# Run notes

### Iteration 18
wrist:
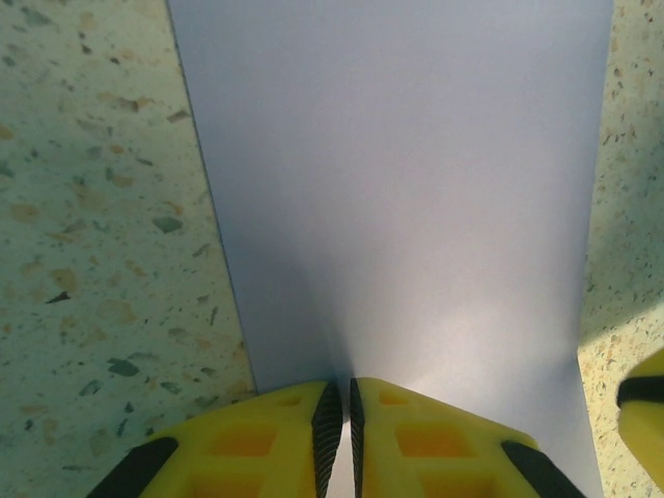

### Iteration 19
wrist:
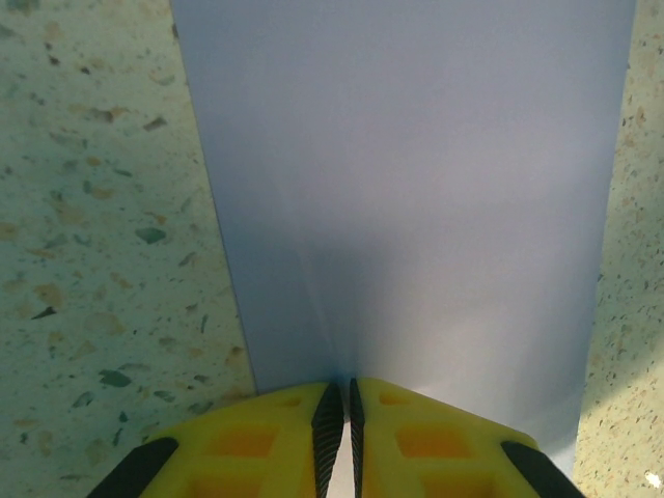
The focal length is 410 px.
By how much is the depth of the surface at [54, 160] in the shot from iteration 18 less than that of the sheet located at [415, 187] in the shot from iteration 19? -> 26 mm
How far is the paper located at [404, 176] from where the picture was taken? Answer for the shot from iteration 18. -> 85 mm
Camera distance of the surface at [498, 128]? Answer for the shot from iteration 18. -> 92 mm
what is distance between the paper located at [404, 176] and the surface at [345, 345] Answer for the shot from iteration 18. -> 39 mm
